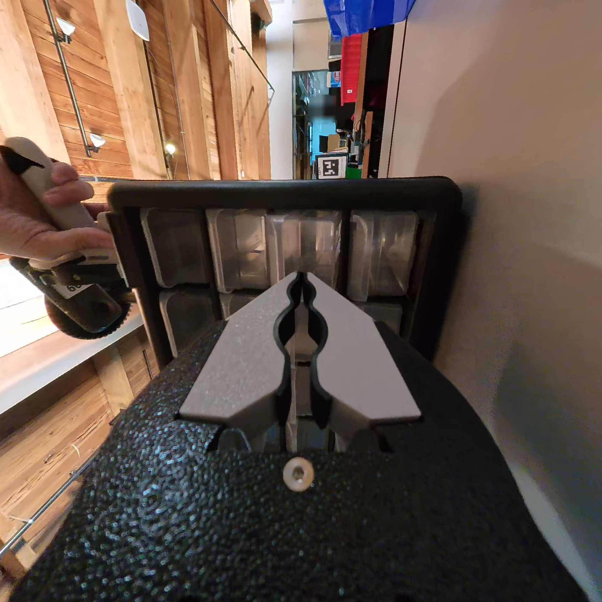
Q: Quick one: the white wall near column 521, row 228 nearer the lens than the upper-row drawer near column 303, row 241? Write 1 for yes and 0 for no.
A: 1
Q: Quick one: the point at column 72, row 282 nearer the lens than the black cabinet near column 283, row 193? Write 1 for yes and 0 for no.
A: 0
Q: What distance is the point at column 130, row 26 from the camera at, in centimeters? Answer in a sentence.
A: The camera sees the point at column 130, row 26 at a depth of 259.0cm.
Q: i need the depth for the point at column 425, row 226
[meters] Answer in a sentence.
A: The distance between the lens and the point at column 425, row 226 is 0.139m.
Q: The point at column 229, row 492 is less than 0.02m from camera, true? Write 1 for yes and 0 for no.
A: 0
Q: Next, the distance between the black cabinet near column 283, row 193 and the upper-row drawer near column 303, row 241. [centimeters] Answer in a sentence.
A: As the crow flies, the black cabinet near column 283, row 193 to the upper-row drawer near column 303, row 241 is 3.1cm.
